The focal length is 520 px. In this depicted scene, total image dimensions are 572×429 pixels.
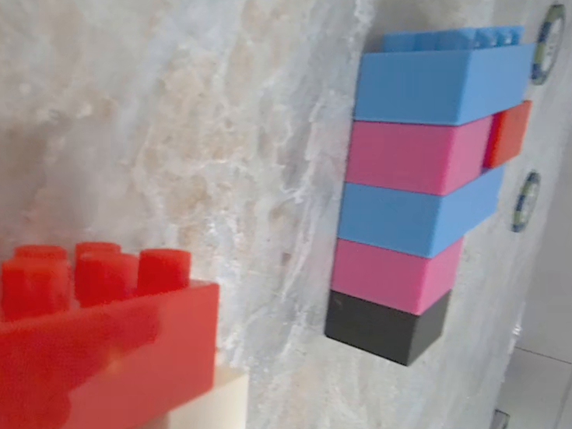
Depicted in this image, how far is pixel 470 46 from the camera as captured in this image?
0.190 metres

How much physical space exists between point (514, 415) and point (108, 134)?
0.673 m

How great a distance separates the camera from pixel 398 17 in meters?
0.197

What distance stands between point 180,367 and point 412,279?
119mm

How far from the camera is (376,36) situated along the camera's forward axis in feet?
0.620

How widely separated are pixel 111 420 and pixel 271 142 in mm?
90

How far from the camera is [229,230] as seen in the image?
13.9cm

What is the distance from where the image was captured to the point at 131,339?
0.255ft

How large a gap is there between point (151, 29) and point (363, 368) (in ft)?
0.603

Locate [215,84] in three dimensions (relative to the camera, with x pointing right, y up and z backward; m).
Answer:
(-0.016, 0.027, -0.123)

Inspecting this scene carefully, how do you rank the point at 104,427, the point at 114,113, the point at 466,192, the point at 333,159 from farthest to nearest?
the point at 466,192 → the point at 333,159 → the point at 114,113 → the point at 104,427

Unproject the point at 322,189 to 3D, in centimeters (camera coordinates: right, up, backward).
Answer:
(0.9, 0.6, -17.7)

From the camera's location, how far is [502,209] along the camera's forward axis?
387mm

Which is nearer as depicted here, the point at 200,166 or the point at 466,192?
the point at 200,166

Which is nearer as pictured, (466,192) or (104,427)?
(104,427)

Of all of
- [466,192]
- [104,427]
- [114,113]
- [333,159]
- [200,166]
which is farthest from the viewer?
[466,192]

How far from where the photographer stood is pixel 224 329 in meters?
0.147

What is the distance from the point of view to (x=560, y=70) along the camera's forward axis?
16.77 inches

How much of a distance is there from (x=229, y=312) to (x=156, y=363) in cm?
6.4

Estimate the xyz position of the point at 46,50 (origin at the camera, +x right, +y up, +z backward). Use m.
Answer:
(-0.039, 0.026, -0.083)

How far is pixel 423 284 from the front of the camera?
0.640 feet

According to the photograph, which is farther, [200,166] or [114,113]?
[200,166]

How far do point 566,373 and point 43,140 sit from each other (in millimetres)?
661
